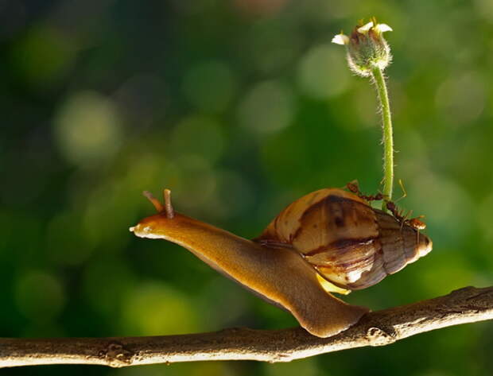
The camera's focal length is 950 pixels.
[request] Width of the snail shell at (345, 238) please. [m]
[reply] 0.014 metres
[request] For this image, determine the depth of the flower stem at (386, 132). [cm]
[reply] 14.3 centimetres
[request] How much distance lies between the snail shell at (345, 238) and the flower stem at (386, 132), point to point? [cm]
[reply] 1.7 centimetres
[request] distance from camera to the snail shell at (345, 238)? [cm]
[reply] 14.2 centimetres
